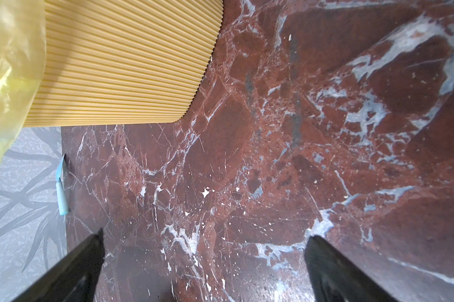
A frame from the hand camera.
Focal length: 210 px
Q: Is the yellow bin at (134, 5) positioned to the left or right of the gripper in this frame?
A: left
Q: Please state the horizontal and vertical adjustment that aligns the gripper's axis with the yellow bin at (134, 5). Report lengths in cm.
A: left: 6 centimetres, up: 10 centimetres
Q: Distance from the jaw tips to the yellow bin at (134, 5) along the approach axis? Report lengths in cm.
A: 14 centimetres
